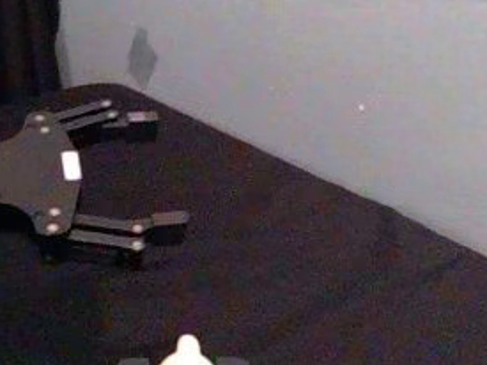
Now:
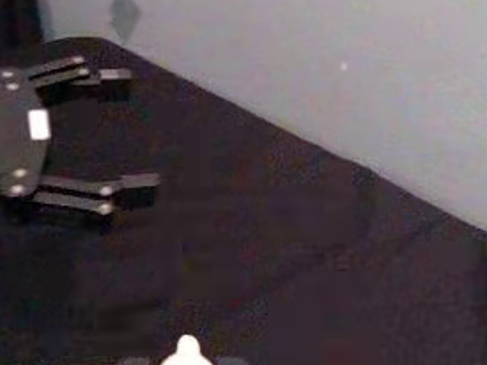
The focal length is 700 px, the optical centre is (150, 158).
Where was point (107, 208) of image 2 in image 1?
[139, 245]
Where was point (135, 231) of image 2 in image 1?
[166, 268]
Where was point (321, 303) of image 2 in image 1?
[347, 338]
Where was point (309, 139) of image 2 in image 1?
[327, 178]
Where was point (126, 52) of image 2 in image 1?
[145, 97]
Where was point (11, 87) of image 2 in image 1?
[43, 130]
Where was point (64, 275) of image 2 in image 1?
[92, 314]
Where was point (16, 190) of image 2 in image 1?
[51, 228]
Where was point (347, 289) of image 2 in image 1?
[373, 324]
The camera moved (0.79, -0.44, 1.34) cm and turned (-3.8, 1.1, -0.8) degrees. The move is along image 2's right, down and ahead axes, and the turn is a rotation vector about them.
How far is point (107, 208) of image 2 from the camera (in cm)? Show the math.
In image 1: (139, 245)
Lens distortion: small
With the camera's turn undone = (139, 245) rotated by (3.8, -1.1, 0.8) degrees = (125, 198)
Parallax in x = 125 - 107 = 18 px
Pixels from centre = 125 - 150 = -25 px
Depth = (focal length * move right - pixels from centre * move ahead) / parallax = (700 * 0.79 - (-25) * 1.34) / 18 = (553 - (-33.5)) / 18 = 586.5 / 18 = 32.6 cm
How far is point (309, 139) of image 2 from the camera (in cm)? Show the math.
In image 1: (327, 178)
Lens distortion: small
With the camera's turn undone = (327, 178) rotated by (3.8, -1.1, 0.8) degrees = (313, 134)
Parallax in y = 134 - 139 = -5 px, too small to triangulate
Estimated depth ≈ 60.7 cm
